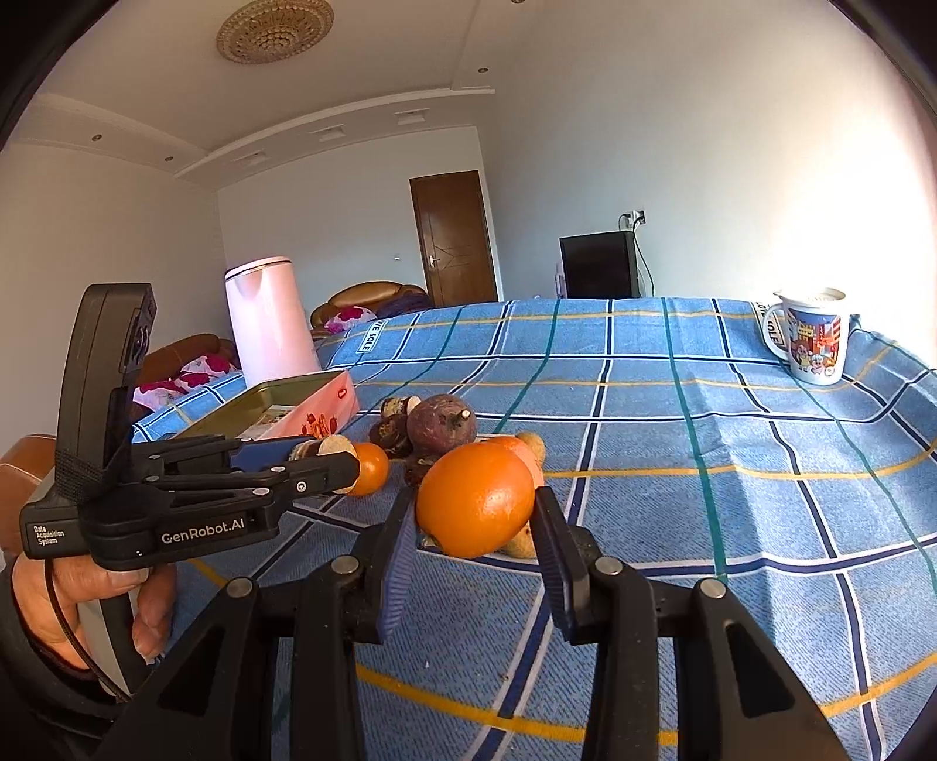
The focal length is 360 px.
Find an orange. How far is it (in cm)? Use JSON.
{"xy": [476, 495], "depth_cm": 10.0}
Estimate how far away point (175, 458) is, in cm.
14.3
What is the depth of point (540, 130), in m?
2.161
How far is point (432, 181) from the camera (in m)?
3.900
